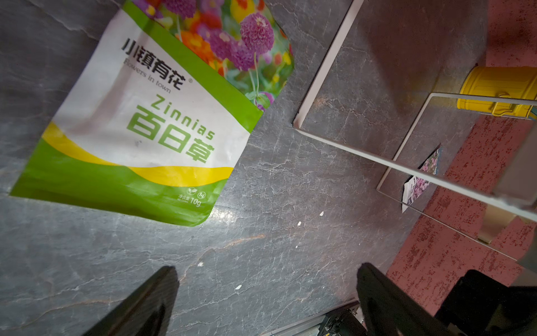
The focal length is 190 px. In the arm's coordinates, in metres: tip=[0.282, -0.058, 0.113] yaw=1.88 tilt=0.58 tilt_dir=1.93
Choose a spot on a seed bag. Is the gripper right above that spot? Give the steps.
Seed bag: pixel (189, 68)
Spot straight below the gripper: (207, 186)
Gap right in the picture ≈ -0.001 m
Gap up in the picture ≈ 0.089 m
Picture right, in the arm's axes = (cos(yaw), sin(yaw)) = (cos(1.88), sin(1.88)) = (-0.304, 0.953)
Picture up, in the arm's axes = (-sin(yaw), cos(yaw)) = (-0.953, -0.304)
Move = gap right · picture right + gap up · picture up = -0.001 · (-0.304, 0.953) + 0.089 · (-0.953, -0.304) = (-0.085, -0.028) m
Goal = tip + move = (0.282, -0.058) + (-0.085, -0.028) = (0.197, -0.086) m
Distance to move = √((-0.085)² + (-0.028)²) = 0.089 m
Lined up (within 0.02 m)? 0.089 ≥ 0.02, so no
